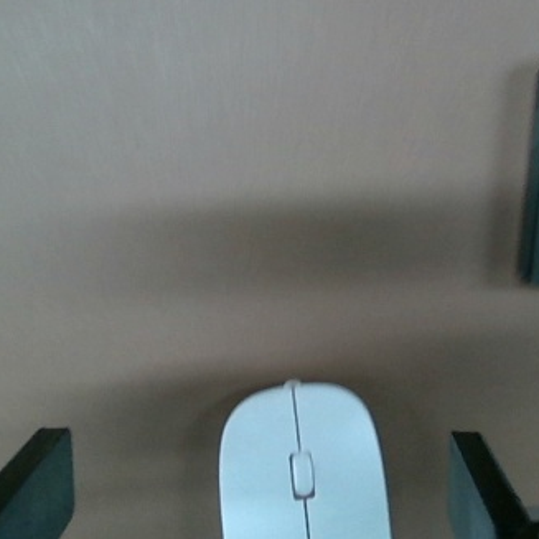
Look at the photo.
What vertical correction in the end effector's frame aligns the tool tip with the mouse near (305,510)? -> It's 0.048m down in the gripper's frame.
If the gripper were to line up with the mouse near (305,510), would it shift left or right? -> The mouse near (305,510)? right.
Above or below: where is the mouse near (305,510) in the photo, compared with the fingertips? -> The mouse near (305,510) appears below the fingertips in the photo.
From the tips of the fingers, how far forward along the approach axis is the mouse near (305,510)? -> 0.052m forward.
